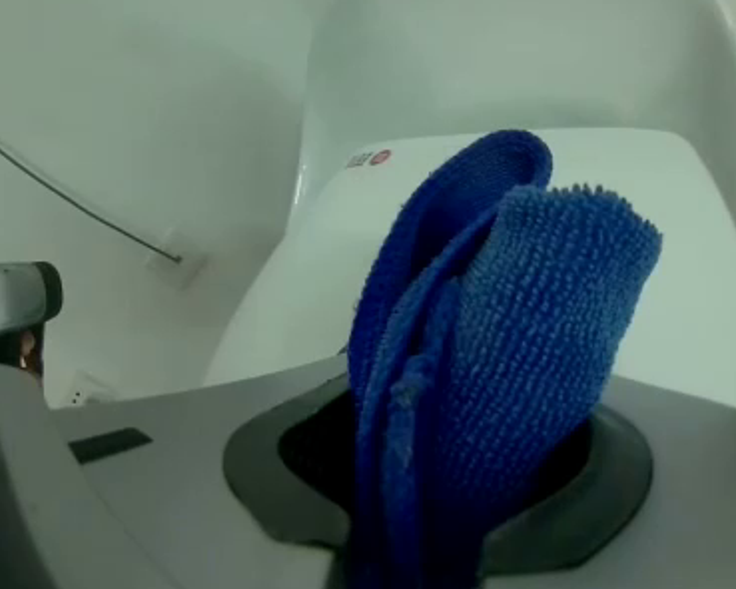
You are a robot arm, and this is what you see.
When you look at this picture and think about how far things are from the camera, which would you say is nearer, the surface at (x=661, y=338) or the surface at (x=505, y=88)? The surface at (x=661, y=338)
How much more distant from the viewpoint is the surface at (x=679, y=238) than the surface at (x=601, y=234) in inches? 2.4 inches
How far does the surface at (x=623, y=142) lie from the point of view of this shot in inches? 5.1 inches
How much distance separates the camera from the surface at (x=561, y=76) in inches? 6.2 inches
